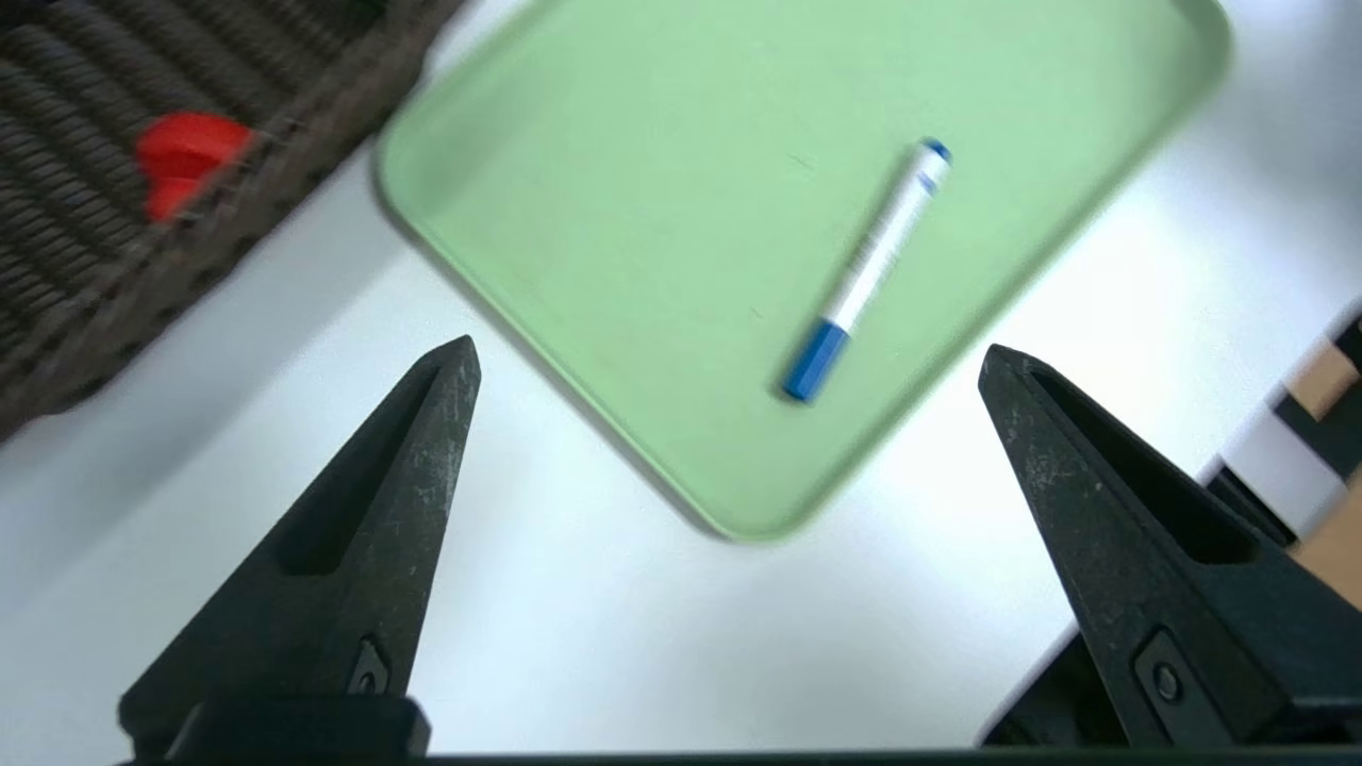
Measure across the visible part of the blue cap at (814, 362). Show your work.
Physical size ≈ 4.0 cm
Endpoints: (794, 398), (835, 325)
Size in the image = √((835 − 794)² + (398 − 325)²) = 84 px
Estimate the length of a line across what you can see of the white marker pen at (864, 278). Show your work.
Physical size ≈ 14.7 cm
Endpoints: (796, 399), (941, 144)
Size in the image = √((941 − 796)² + (399 − 144)²) = 293 px
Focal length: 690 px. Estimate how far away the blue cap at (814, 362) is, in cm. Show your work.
Distance = focal length × physical size / size in the image = 690 × 4.0 / 84 = 32.9 cm
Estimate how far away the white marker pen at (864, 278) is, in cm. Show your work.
Distance = focal length × physical size / size in the image = 690 × 14.7 / 293 = 34.6 cm
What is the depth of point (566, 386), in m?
0.330
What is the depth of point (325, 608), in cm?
7.0
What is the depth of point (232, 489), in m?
0.313
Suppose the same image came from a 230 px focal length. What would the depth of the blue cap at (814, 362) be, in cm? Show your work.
Distance = focal length × physical size / size in the image = 230 × 4.0 / 84 = 11.0 cm
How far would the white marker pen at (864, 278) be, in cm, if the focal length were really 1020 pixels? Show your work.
Distance = focal length × physical size / size in the image = 1020 × 14.7 / 293 = 51.2 cm
